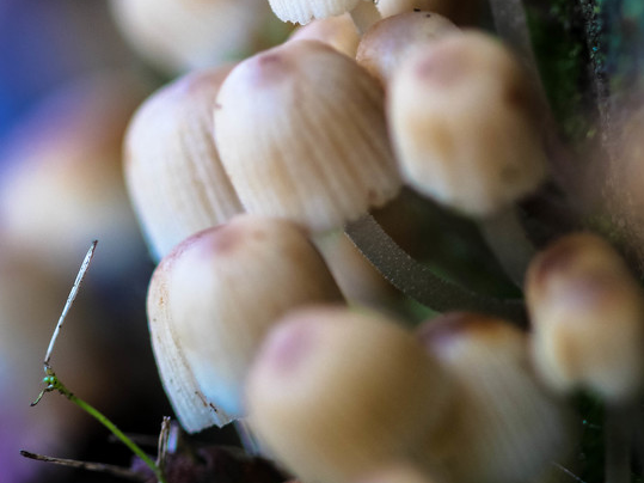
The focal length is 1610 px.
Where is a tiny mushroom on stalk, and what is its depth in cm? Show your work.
Pixel: (227, 310)
Opposite edges: (171, 401), (284, 221)
Apparent size = √((284 - 171)² + (401 - 221)²) = 213 px
Physical size ≈ 1.1 cm
Depth = focal length · physical size / apparent size = 1610 · 1.1 / 213 = 8.3 cm
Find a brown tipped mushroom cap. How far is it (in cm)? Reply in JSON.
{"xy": [344, 395], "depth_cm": 7.4}
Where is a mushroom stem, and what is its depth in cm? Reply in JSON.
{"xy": [522, 48], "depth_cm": 10.2}
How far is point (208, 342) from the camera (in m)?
0.083
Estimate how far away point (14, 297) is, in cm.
13.1
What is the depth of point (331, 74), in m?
0.086
